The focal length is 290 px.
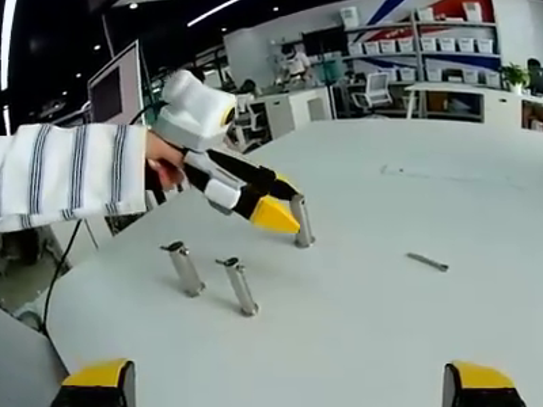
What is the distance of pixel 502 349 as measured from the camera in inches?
6.00

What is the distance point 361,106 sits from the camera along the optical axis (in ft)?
14.118

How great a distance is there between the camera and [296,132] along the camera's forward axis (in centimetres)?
105.9

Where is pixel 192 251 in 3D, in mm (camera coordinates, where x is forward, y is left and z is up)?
(411, 118, -70)

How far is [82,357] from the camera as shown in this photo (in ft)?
0.794

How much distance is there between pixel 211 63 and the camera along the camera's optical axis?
5745mm

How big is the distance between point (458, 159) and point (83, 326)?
2.431 feet

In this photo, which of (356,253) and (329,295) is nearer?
(329,295)

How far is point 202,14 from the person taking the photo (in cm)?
427.5

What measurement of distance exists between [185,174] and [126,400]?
24.5 cm

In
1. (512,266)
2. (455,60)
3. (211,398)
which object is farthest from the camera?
(455,60)

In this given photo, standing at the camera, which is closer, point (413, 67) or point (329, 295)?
point (329, 295)

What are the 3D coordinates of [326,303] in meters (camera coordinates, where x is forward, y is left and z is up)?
(0.259, -0.053, -0.094)

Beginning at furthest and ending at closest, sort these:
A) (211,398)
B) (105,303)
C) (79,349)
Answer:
(105,303)
(79,349)
(211,398)

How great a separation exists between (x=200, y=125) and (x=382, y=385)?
10.80 inches

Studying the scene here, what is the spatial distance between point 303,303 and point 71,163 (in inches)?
10.96

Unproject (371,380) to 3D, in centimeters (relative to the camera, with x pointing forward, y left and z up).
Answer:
(17.2, -7.4, -12.8)

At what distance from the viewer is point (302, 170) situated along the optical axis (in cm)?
63.6

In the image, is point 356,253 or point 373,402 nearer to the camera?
point 373,402

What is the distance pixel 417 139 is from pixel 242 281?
676 millimetres

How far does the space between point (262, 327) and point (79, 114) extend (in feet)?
19.534

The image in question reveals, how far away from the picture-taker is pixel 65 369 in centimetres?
24.0

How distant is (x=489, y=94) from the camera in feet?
6.389
